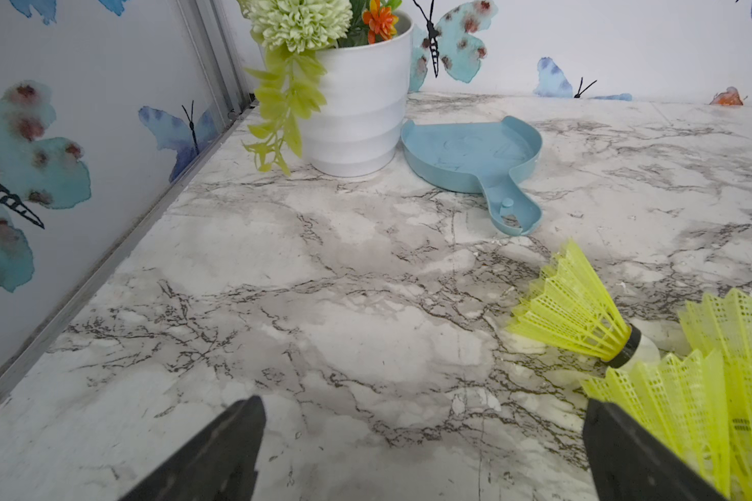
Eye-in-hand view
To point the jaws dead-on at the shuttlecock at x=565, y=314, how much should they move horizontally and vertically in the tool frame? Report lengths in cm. The sideways and vertical offset from the gripper's axis to the shuttlecock at x=565, y=314 is 7.8 centimetres to the right and 3.9 centimetres down.
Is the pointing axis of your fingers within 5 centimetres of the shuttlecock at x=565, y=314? No.
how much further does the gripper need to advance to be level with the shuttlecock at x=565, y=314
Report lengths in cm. To be level with the shuttlecock at x=565, y=314, the gripper must still advance 8.2 centimetres.
